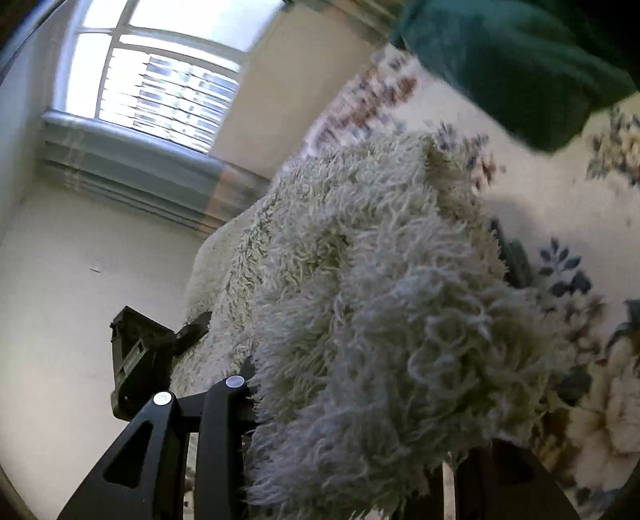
The z-distance from the camera to pixel [171, 302] is 1.50m.
Pixel [176, 302] sits 1.52m from the camera.
From where the picture was taken, pixel [124, 250] is about 1.39m away.
The image puts pixel [144, 237] at a depth of 1.53m.
The difference in camera distance, pixel [141, 250] minus pixel [491, 139], is 1.36m.
